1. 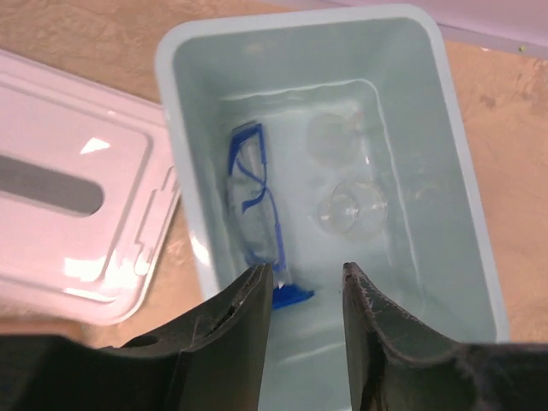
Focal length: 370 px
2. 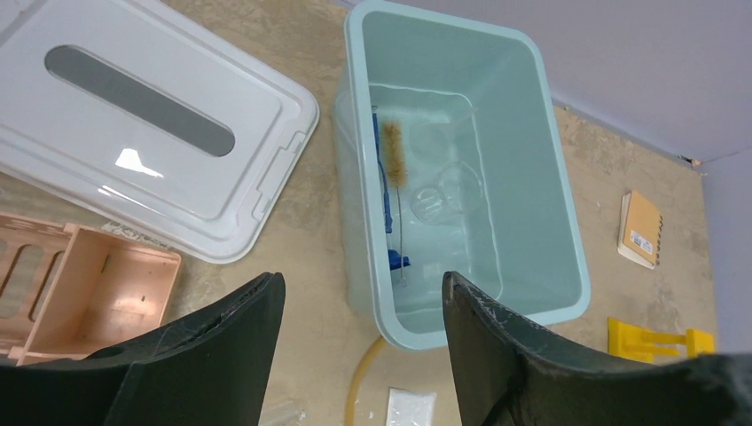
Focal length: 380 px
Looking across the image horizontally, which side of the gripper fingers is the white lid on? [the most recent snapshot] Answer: Left
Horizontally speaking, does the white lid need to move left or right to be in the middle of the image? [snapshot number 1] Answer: Right
